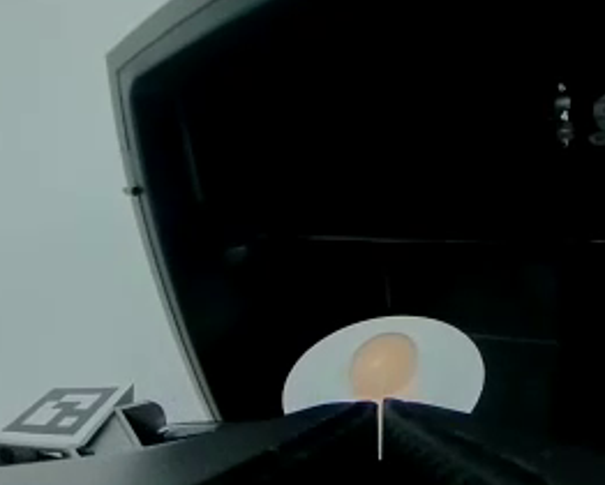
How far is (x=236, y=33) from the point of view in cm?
18.3

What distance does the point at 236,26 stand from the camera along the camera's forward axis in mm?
176

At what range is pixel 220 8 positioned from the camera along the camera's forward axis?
169 mm

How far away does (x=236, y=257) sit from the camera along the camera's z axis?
12.70 inches

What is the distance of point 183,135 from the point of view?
0.904 ft

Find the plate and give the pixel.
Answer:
(430, 377)

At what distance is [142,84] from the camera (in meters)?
0.242
